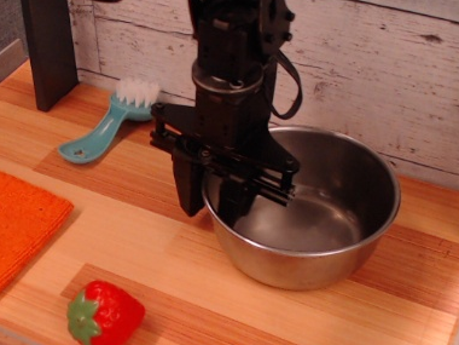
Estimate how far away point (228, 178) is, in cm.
43.8
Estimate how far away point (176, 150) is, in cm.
45.1
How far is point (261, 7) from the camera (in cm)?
35.9
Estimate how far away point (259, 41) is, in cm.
37.8
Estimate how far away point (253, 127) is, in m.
0.438
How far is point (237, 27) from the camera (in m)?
0.373
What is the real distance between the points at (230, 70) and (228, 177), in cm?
7.1
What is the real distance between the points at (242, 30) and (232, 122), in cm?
5.7
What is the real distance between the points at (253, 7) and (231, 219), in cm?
13.1
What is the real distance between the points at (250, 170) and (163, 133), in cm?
6.7
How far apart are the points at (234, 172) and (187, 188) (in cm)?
4.0
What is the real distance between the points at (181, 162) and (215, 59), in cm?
8.0
